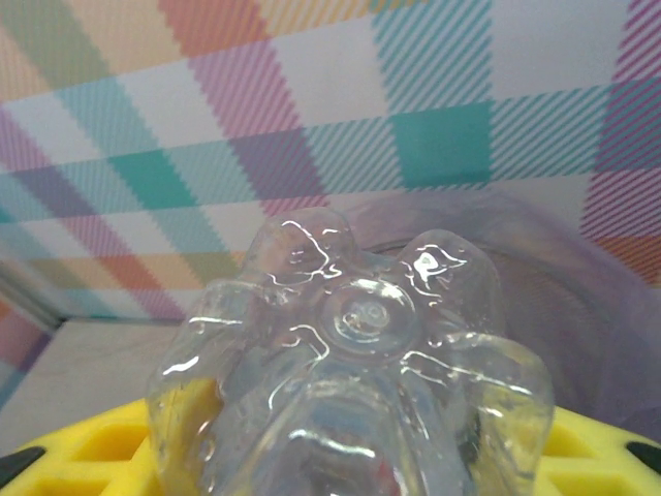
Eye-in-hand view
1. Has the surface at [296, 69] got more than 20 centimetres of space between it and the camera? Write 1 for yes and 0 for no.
1
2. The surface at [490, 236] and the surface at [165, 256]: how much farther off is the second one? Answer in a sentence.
Subtracting the depth of the surface at [490, 236] from that of the surface at [165, 256] gives 32.2 centimetres.
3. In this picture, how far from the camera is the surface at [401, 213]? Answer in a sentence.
Along the camera's viewing axis, the surface at [401, 213] is 32.8 centimetres out.
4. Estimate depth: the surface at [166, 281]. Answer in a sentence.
The picture puts the surface at [166, 281] at a depth of 67.9 centimetres.
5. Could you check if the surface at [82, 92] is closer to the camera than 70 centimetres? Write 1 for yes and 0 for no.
1
